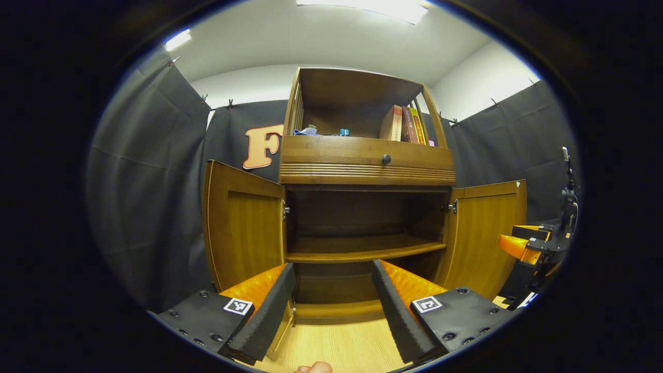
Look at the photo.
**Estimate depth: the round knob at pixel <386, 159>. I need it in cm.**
Approximately 42.1 cm

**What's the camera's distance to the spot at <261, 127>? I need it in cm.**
Approximately 97.0 cm

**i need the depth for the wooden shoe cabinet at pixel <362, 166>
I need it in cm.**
Approximately 43.0 cm

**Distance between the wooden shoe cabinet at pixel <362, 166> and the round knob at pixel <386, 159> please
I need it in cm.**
Approximately 6.8 cm

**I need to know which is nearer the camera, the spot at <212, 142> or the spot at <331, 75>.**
The spot at <331, 75>

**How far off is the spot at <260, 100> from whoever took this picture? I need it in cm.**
Approximately 109.5 cm

